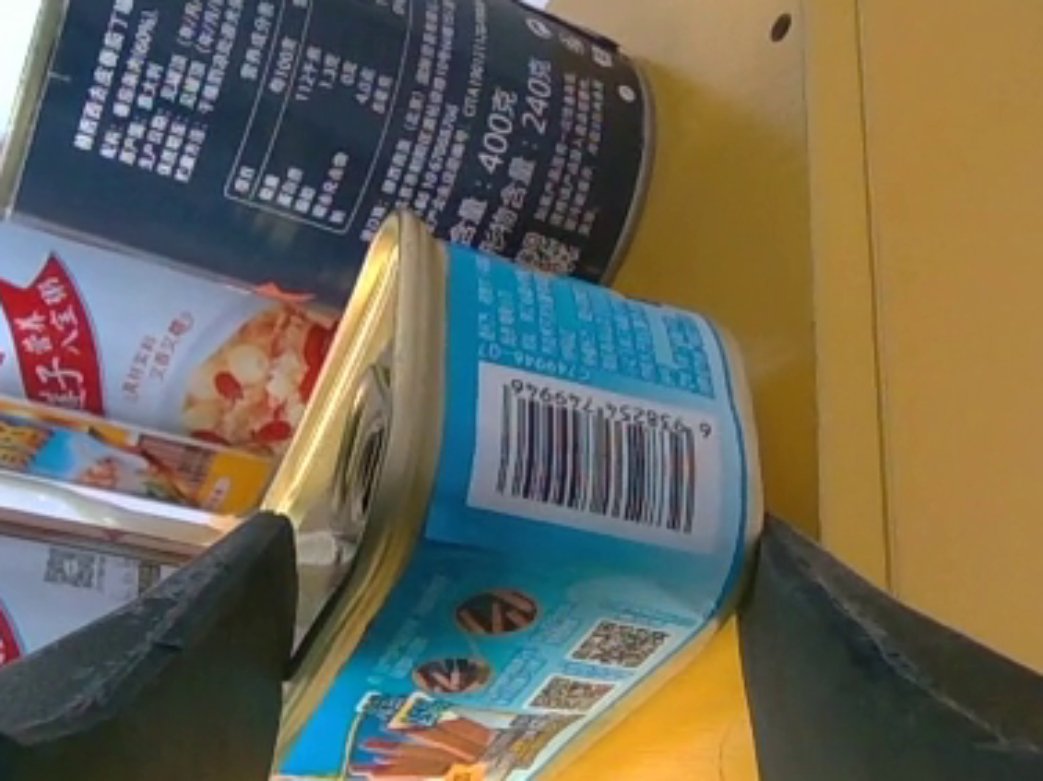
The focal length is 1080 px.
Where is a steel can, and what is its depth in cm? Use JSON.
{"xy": [518, 486], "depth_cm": 12.4}
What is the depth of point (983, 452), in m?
0.166
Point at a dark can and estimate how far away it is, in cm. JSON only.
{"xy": [255, 76], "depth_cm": 17.2}
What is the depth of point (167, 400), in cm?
27.6
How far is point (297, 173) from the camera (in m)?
0.180
